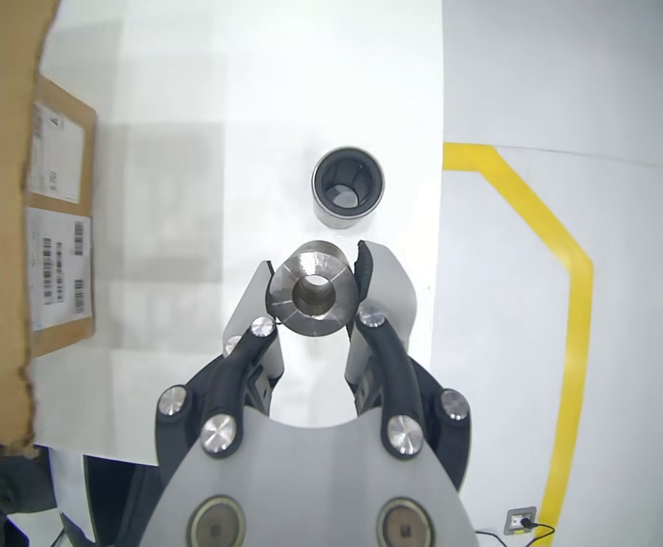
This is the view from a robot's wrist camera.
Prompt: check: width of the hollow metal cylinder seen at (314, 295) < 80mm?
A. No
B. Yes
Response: B.

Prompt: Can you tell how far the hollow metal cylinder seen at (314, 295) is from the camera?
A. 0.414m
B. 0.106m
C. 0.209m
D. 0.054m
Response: B.

